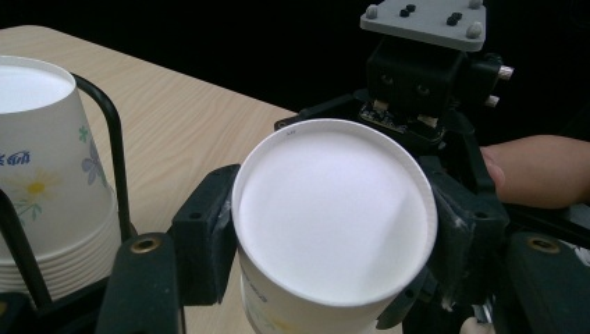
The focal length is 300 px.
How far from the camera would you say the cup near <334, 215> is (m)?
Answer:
Close to 0.08 m.
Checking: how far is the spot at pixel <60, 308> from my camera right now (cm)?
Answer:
Approximately 6 cm.
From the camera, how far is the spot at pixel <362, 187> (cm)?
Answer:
Roughly 8 cm from the viewpoint.
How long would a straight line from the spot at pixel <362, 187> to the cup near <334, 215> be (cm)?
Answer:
About 1 cm.
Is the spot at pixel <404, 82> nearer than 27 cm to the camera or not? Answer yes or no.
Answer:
Yes
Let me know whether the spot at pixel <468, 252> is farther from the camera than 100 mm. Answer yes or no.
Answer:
No
